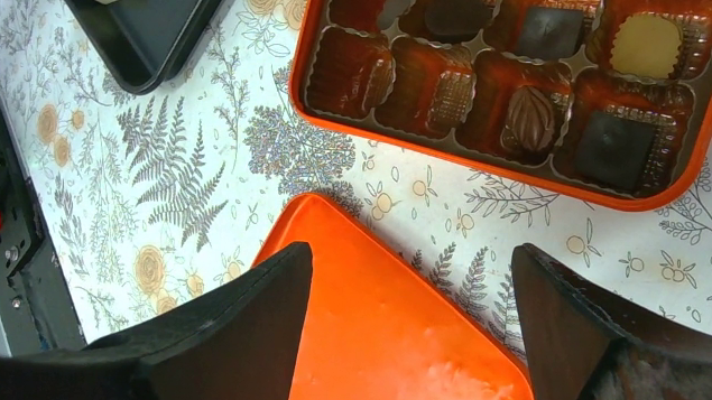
Centering the tool tip on the orange lid near (382,345) calls for a sideways translation of 1.7 centimeters to the left.
Measured sideways from the fingers, the position of the orange chocolate box near (419,143) is 0.3 centimeters to the right.
The approach depth from the fingertips to the orange lid near (382,345) is about 2.8 centimeters.
In the gripper's forward direction, the gap from the tips to the orange chocolate box near (419,143) measures 6.9 centimeters.
